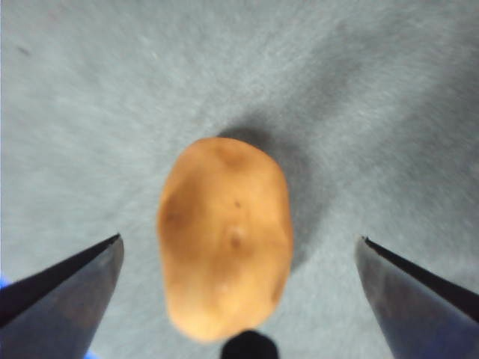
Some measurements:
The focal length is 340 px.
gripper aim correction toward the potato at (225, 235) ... left 0.008m / up 0.002m
